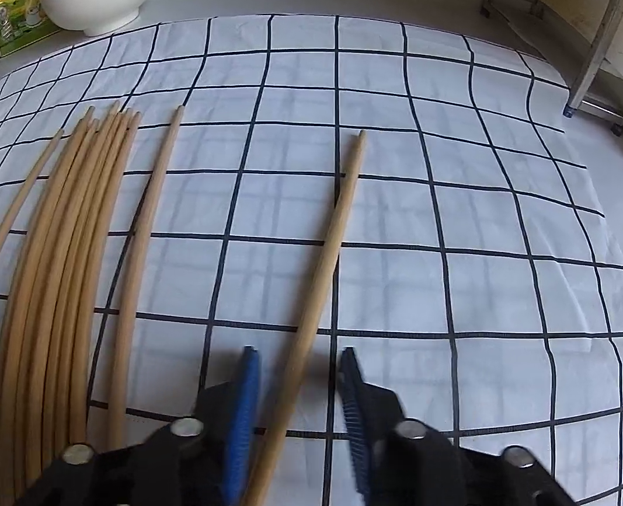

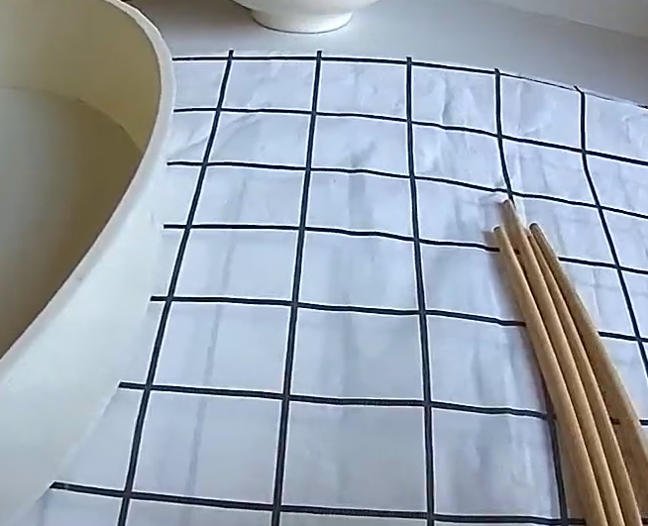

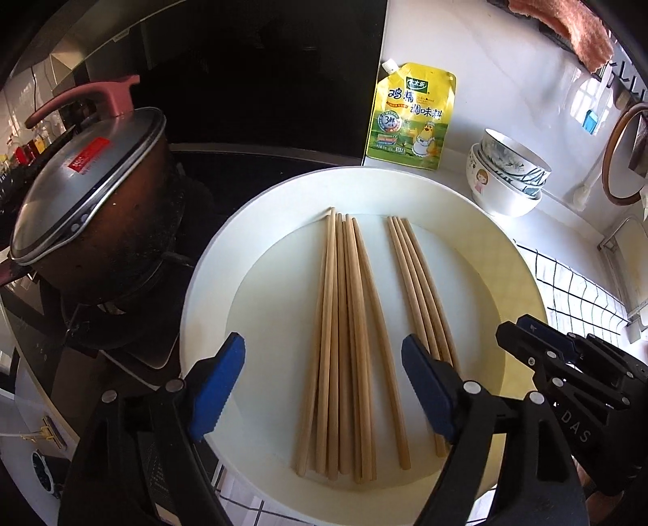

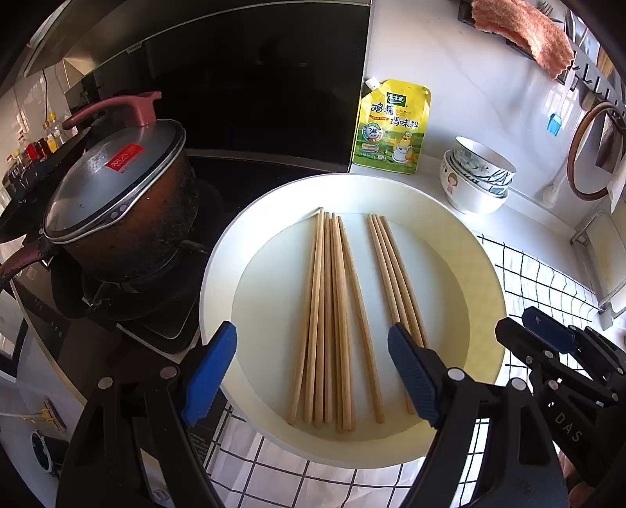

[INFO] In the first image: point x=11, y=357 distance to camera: 106 mm.
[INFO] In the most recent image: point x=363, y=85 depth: 317 mm.
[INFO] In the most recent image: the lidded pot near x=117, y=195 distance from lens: 133 mm.
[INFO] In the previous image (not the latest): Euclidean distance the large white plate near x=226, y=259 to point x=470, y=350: 223 mm.
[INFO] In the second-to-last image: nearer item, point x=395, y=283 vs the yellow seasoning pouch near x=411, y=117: Point x=395, y=283.
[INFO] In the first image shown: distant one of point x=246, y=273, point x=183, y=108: Point x=183, y=108.
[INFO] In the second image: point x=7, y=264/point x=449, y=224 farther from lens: Point x=449, y=224.
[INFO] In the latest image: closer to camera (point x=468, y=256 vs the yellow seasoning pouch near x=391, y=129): Point x=468, y=256.
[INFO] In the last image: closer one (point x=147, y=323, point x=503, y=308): Point x=503, y=308.
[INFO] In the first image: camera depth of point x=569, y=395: 114 mm.
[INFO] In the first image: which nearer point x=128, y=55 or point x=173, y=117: Point x=173, y=117.
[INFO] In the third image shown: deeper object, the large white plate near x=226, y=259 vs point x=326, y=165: Point x=326, y=165.
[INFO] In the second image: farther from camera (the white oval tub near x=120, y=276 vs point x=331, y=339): Point x=331, y=339.
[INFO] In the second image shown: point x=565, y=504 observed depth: 174 mm.
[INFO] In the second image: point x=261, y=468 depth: 177 mm.
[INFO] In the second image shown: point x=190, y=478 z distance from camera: 174 mm.
